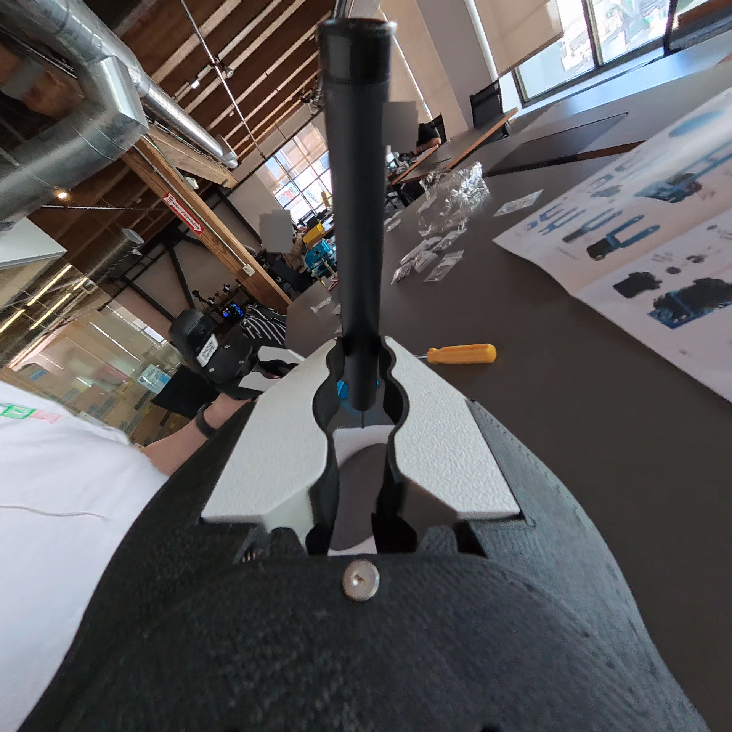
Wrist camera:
Which is the closer of the two, the long black screwdriver seen at column 356, row 190 or the spot at column 263, row 28? -> long black screwdriver seen at column 356, row 190
Which is the closer of the two, the spot at column 84, row 377 or the spot at column 354, row 50? -> spot at column 354, row 50
Which is the closer of the two, the spot at column 300, row 0 or the spot at column 348, row 214? -> spot at column 348, row 214
Which is the closer of the two, the spot at column 74, row 104 or the spot at column 221, row 533? -> spot at column 221, row 533
